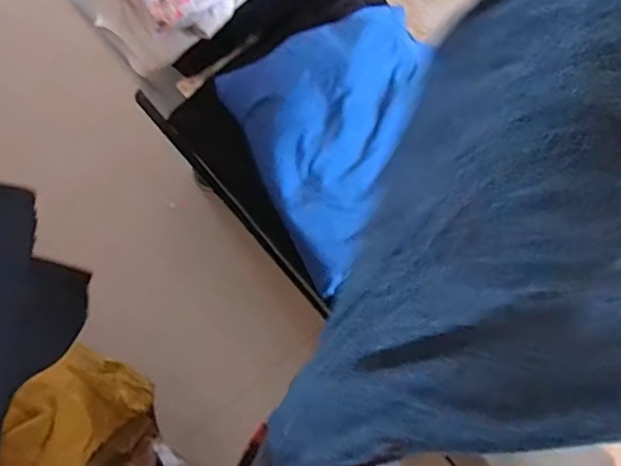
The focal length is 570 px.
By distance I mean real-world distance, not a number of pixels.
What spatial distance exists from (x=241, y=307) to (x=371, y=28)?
68.2 centimetres

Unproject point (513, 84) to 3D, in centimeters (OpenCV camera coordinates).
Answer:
(11.1, -8.3, 31.9)

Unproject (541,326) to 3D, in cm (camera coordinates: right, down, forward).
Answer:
(10.2, 4.1, 26.8)

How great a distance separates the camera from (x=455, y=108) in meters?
0.379

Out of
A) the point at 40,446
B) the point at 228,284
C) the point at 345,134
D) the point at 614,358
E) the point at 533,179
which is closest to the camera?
the point at 614,358

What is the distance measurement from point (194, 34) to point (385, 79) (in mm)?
235

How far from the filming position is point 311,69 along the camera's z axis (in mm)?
604

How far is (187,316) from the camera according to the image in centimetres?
115.9

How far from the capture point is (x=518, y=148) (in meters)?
0.302

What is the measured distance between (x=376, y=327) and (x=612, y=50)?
195 millimetres

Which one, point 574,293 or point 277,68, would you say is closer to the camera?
point 574,293

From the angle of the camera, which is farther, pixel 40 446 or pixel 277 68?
pixel 277 68

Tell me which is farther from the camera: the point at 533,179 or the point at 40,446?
the point at 40,446

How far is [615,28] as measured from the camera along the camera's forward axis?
0.910 ft

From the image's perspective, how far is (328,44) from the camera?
617 millimetres

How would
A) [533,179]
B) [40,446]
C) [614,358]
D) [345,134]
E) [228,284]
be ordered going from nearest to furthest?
1. [614,358]
2. [533,179]
3. [40,446]
4. [345,134]
5. [228,284]

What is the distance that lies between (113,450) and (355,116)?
426 millimetres

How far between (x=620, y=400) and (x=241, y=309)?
3.098 feet

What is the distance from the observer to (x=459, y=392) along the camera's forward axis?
28.6 cm

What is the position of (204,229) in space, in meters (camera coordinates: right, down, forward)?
(-0.226, -0.010, 1.184)

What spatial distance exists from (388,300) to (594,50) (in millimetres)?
177

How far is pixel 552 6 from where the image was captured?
0.316 metres

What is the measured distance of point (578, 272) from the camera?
0.264m
